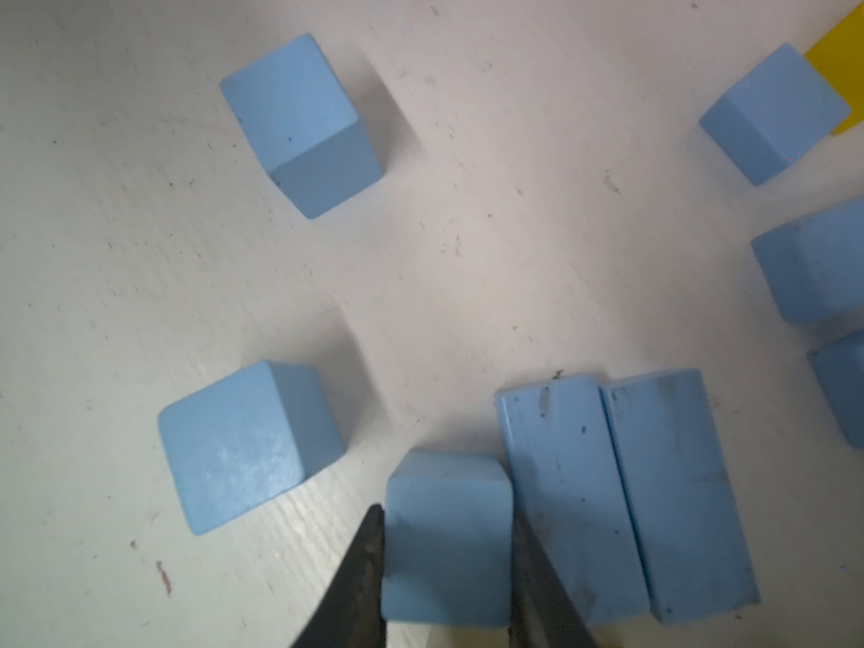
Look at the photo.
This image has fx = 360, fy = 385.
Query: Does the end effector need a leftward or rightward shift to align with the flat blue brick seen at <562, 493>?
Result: Relative to the gripper, the flat blue brick seen at <562, 493> is on the right.
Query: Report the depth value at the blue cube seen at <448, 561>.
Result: The estimated depth of the blue cube seen at <448, 561> from the camera is 8.3 centimeters.
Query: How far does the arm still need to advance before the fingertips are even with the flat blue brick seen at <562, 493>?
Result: For the fingertips to be even with the flat blue brick seen at <562, 493>, the arm must advance 1.0 centimeters.
